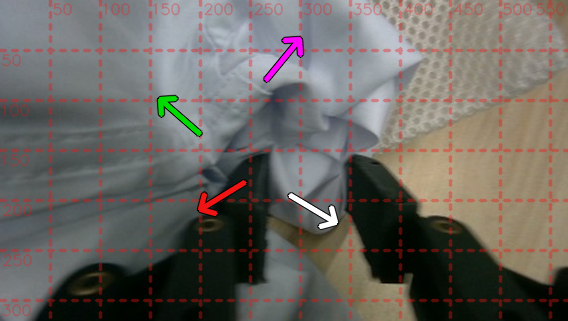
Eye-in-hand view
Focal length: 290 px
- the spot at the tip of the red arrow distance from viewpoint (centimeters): 9.1
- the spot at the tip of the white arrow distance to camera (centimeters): 9.9
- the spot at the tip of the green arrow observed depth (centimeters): 8.5
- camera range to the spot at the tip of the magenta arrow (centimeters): 8.8
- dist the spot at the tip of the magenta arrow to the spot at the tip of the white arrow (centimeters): 6.0
